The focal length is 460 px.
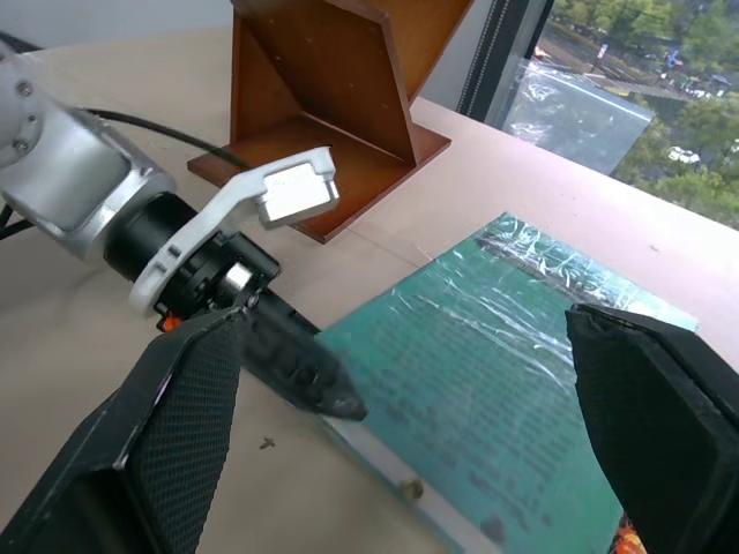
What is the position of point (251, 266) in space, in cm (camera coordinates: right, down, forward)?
(-5.6, -0.5, 22.8)

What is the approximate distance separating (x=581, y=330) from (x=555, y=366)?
0.249m

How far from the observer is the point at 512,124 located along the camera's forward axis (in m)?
1.046

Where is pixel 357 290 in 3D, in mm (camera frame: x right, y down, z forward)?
(-4, 11, 352)

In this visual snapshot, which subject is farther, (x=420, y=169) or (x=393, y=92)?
(x=420, y=169)

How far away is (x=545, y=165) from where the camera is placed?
612 millimetres

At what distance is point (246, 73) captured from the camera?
444 millimetres

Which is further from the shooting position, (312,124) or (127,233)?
(312,124)

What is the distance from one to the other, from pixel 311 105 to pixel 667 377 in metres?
0.499

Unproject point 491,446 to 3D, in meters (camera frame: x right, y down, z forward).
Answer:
(0.075, 0.100, 0.265)

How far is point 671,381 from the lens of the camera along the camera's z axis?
0.217ft

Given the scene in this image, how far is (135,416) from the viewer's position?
6.1cm

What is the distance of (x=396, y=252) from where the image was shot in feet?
1.303

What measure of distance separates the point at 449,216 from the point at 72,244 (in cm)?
33.5

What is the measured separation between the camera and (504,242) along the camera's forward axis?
439mm

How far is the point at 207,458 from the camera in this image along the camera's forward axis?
76 mm

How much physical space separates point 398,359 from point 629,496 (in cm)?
23.1

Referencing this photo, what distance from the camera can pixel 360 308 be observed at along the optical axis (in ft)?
1.097

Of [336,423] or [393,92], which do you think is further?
[393,92]

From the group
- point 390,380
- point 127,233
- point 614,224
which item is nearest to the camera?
point 127,233

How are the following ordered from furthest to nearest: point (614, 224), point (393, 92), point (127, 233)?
point (614, 224)
point (393, 92)
point (127, 233)

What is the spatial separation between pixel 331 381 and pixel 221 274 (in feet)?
0.280
